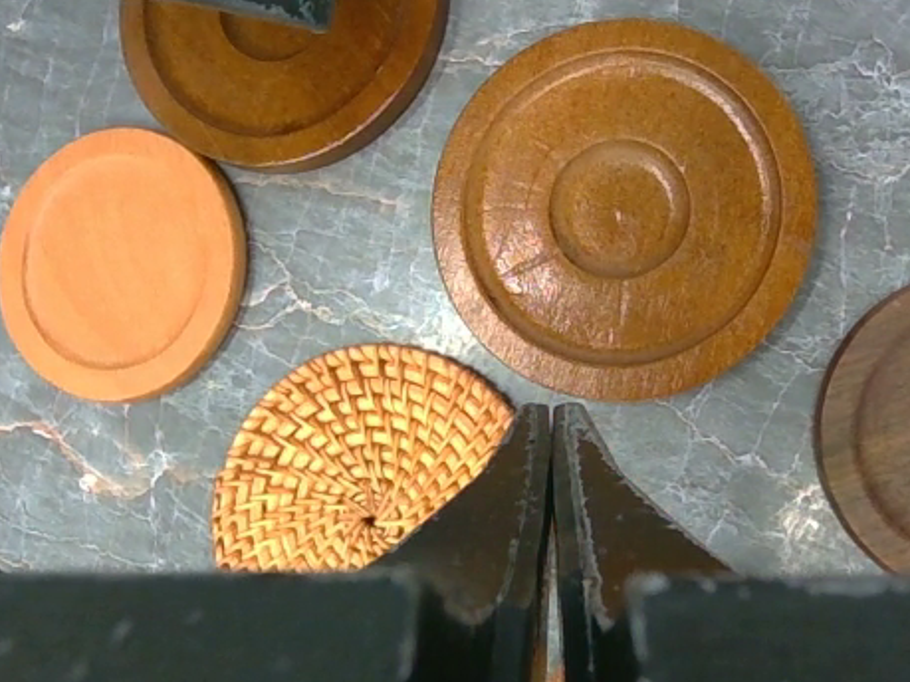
From fingertips to the orange coaster @ (123, 228), what's the distance? Tell me briefly. It's 20 centimeters.
How far should I advance the hand so its fingertips are level with the woven coaster @ (375, 429)? Tell me briefly. Roughly 6 centimeters.
What's the straight-line gap from fingertip to the brown coaster @ (625, 179)? Tell me briefly. About 12 centimeters from the brown coaster @ (625, 179).
Say whether the arm needs to shift left or right to align with the woven coaster @ (375, 429). Tell me briefly. The answer is left.
